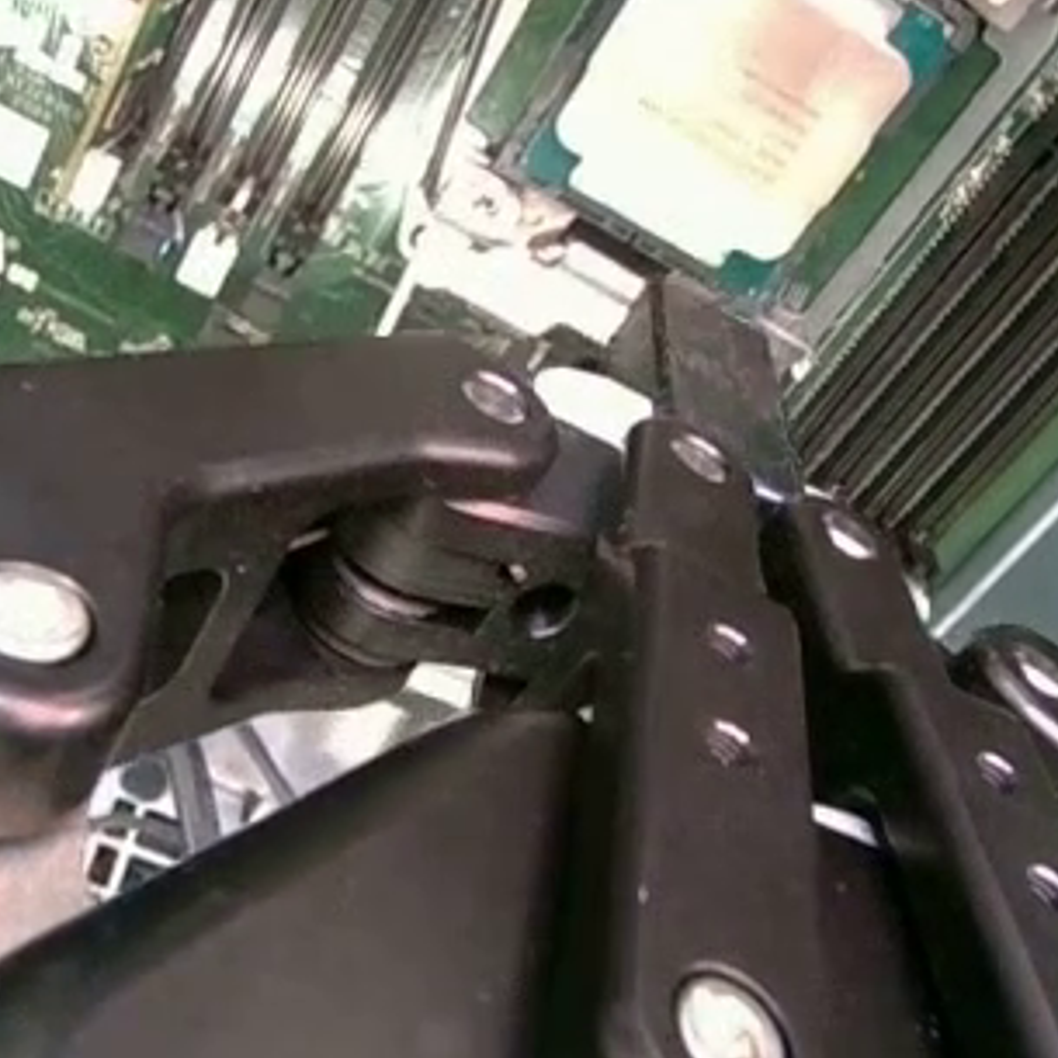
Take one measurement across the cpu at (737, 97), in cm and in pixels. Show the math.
True span ≈ 4.3 cm
Opposite edges: (615, 16), (852, 173)
Apparent span = sqrt((852 - 615)^2 + (173 - 16)^2) = 284 px
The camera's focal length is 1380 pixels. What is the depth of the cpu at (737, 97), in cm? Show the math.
Distance from the camera = focal length * true span / apparent span = 1380 * 4.3 / 284 = 20.9 cm
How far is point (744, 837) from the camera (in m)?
0.075
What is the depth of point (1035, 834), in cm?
9.0
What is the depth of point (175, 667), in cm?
9.6
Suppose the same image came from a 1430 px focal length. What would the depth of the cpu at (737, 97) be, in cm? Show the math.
Distance from the camera = focal length * true span / apparent span = 1430 * 4.3 / 284 = 21.7 cm
